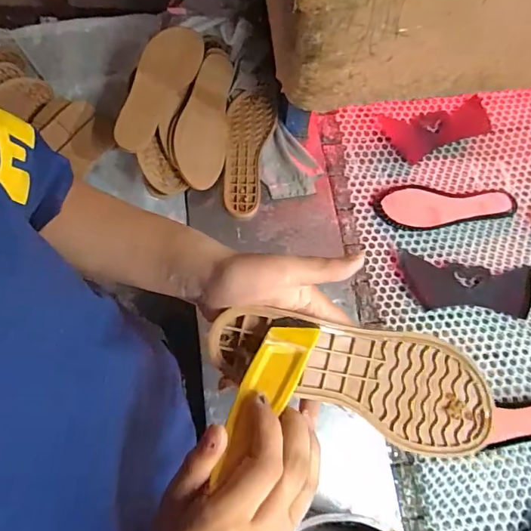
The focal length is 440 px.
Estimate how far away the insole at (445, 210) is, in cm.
74.2
